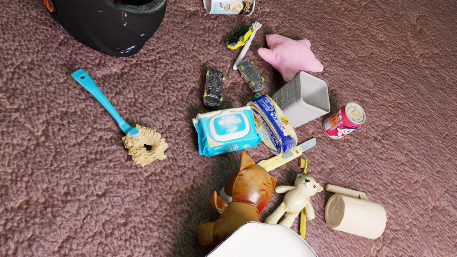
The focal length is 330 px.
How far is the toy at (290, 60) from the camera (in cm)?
90.6
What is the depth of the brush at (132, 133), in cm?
66.6
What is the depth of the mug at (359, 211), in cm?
75.5
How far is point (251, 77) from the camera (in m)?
0.83
